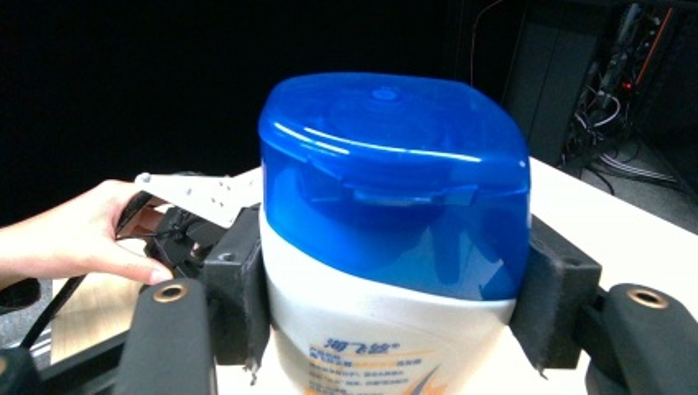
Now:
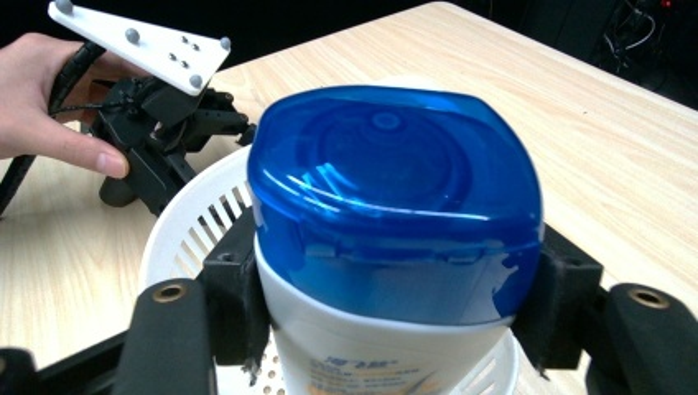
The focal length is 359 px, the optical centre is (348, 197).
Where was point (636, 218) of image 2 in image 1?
hidden
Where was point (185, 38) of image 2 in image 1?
[221, 182]
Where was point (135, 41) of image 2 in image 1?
[188, 193]
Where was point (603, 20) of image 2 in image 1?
[571, 103]
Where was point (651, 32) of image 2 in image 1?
[617, 110]
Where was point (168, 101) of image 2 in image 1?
[207, 231]
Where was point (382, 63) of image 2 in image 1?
hidden
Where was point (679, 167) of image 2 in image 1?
[619, 257]
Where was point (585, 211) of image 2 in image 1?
hidden
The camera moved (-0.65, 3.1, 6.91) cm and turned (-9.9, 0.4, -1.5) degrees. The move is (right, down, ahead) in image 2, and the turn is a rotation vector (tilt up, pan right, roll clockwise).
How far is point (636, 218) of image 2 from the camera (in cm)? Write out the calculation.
Same point in image 1: hidden, so can't triangulate
Depth ~ 26.9 cm
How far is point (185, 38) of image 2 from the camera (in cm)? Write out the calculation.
Same point in image 1: (221, 182)
Lens distortion: small
Without the rotation = (221, 182) rotated by (9.9, -0.4, 1.5) degrees = (216, 115)
Parallax in y = 115 - 38 = 77 px
Pixels from centre = 115 - 197 = -82 px
Depth = (focal length * move down - pixels from centre * move ahead) / parallax = (359 * 3.1 - (-82) * 6.91) / 77 = (1112.9 - (-566.62)) / 77 = 1679.52 / 77 = 21.8 cm
